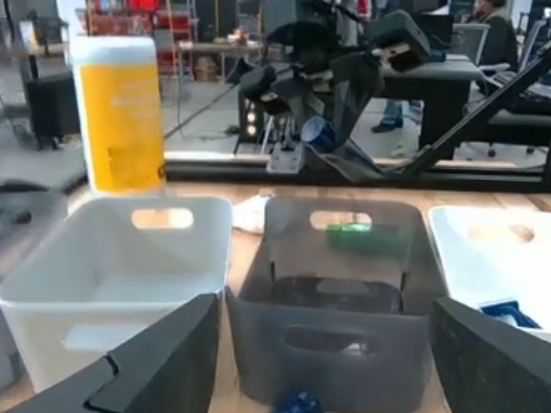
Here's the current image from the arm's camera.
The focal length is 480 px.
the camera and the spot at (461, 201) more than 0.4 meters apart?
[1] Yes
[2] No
[1] Yes

